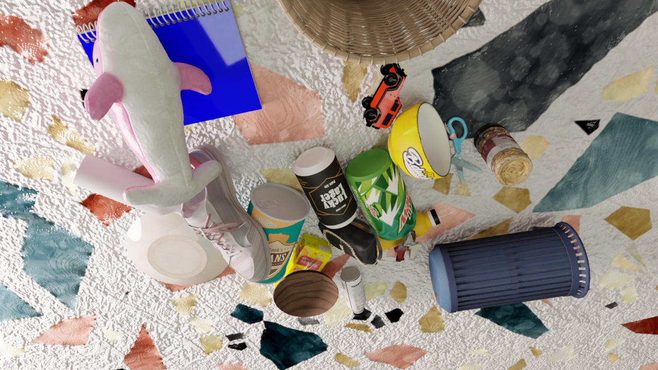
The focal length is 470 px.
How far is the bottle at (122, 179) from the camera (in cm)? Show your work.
Opposite edges: (77, 168), (181, 210)
Physical size ≈ 18.0 cm
Size in pixels = sqrt((181 - 77)^2 + (210 - 168)^2) = 112 px
Depth = focal length * physical size / size in pixels = 470 * 18.0 / 112 = 75.5 cm
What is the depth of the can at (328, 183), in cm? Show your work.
Opposite edges: (308, 149), (346, 225)
Physical size ≈ 14.0 cm
Size in pixels = sqrt((346 - 308)^2 + (225 - 149)^2) = 85 px
Depth = focal length * physical size / size in pixels = 470 * 14.0 / 85 = 77.4 cm
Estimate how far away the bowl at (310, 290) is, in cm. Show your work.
Opposite edges: (273, 293), (338, 293)
Physical size ≈ 12.1 cm
Size in pixels = 338 - 273 = 65 px
Depth = focal length * physical size / size in pixels = 470 * 12.1 / 65 = 87.5 cm
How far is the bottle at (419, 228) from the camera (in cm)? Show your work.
Opposite edges: (382, 248), (436, 212)
Physical size ≈ 11.9 cm
Size in pixels = sqrt((436 - 382)^2 + (248 - 212)^2) = 65 px
Depth = focal length * physical size / size in pixels = 470 * 11.9 / 65 = 86.0 cm
